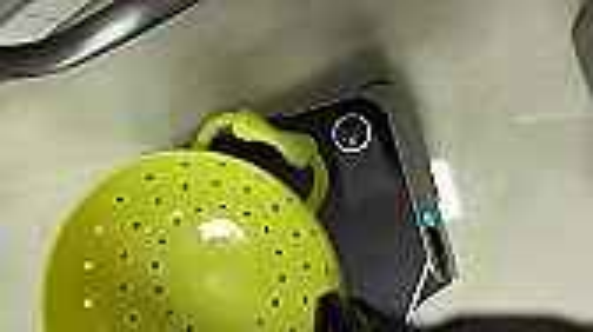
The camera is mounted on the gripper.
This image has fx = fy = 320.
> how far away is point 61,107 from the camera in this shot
Around 111.2 centimetres
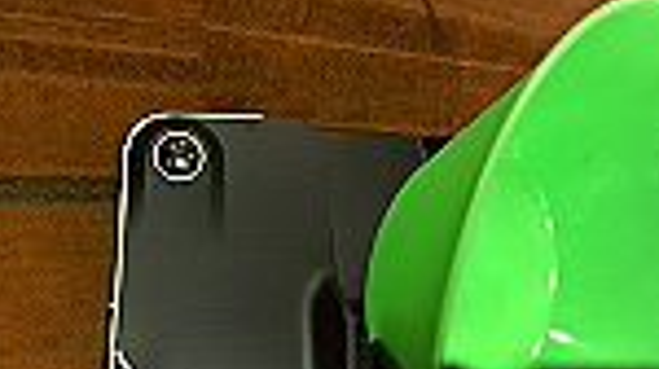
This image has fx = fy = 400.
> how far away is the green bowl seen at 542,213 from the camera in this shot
Around 17.2 centimetres
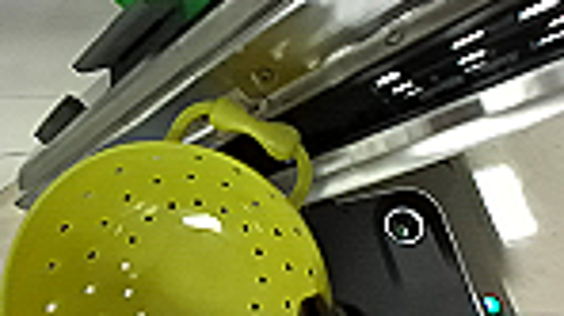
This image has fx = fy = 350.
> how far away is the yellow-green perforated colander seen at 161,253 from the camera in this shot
Around 19.3 centimetres
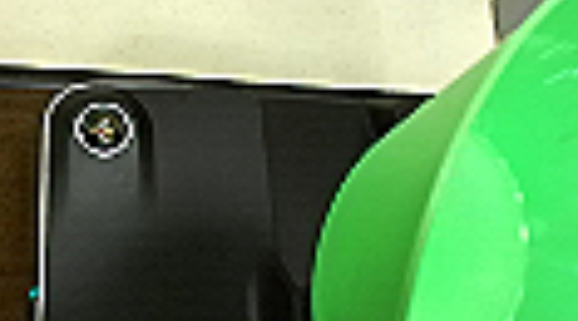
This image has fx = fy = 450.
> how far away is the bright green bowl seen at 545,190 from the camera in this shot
Around 18.2 centimetres
